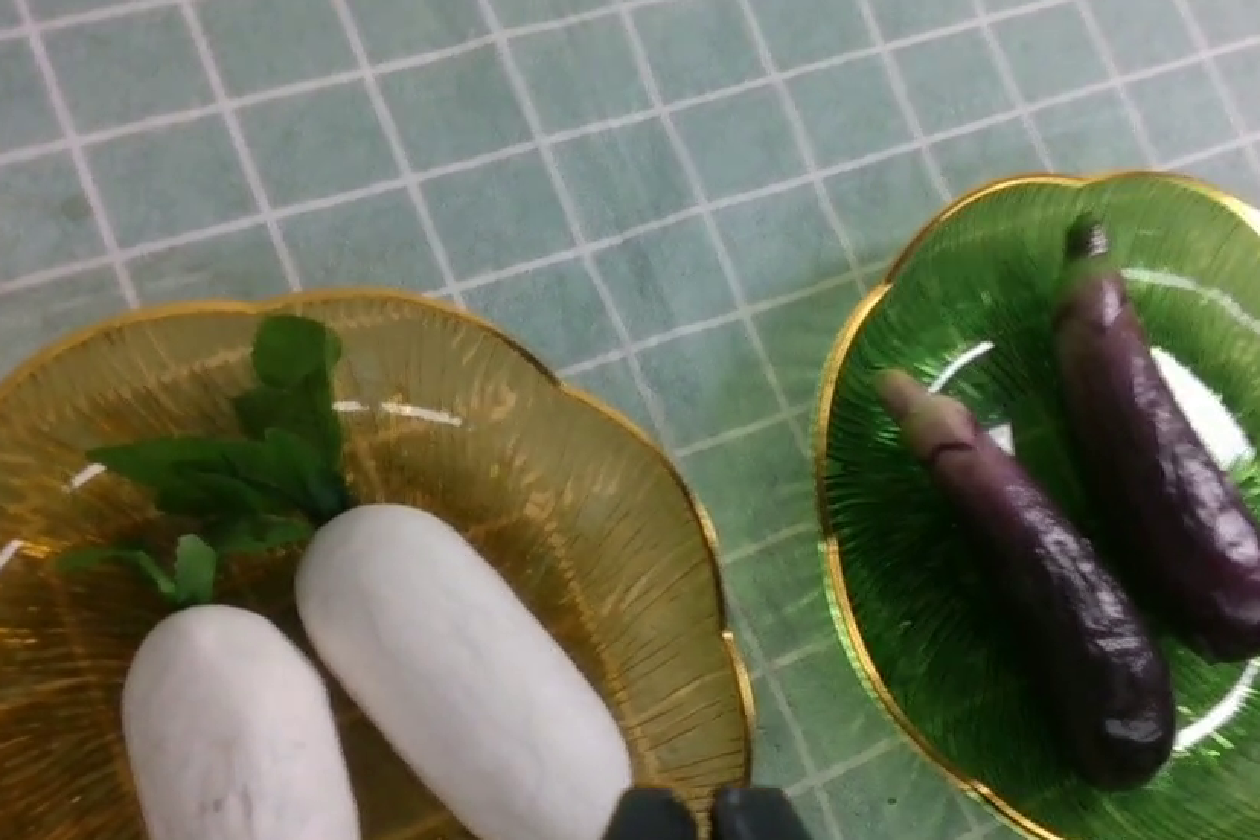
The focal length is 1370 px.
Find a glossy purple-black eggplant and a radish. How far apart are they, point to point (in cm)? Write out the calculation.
Glossy purple-black eggplant: pixel (1094, 656), depth ~ 44.8 cm
Radish: pixel (227, 712), depth ~ 34.9 cm
Gap across the image ~ 24.9 cm
Depth gap = 44.8 - 34.9 = 9.9 cm
Distance = sqrt(gap across the image**2 + depth gap**2) = sqrt(24.9**2 + 9.9**2) = 26.8 cm
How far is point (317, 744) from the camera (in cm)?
36.3
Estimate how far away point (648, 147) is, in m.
0.494
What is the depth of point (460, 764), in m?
0.373
